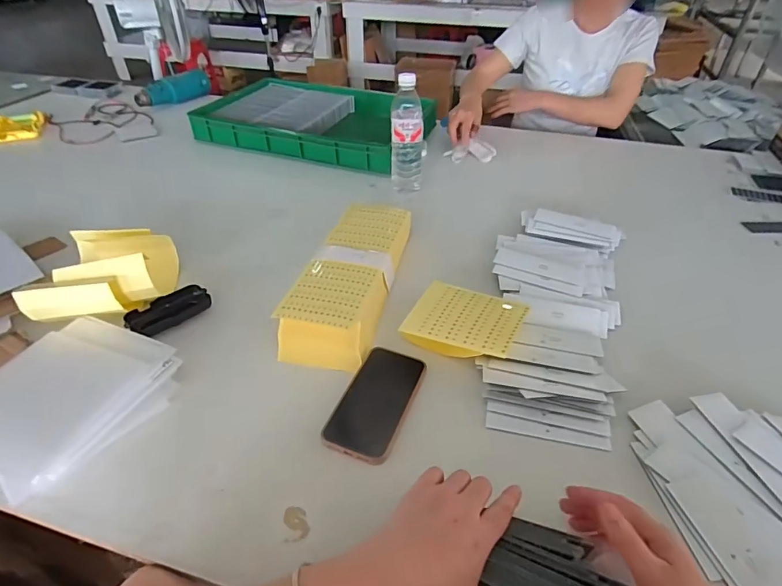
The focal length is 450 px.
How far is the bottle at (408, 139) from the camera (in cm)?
90.1
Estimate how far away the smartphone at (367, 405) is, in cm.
54.1
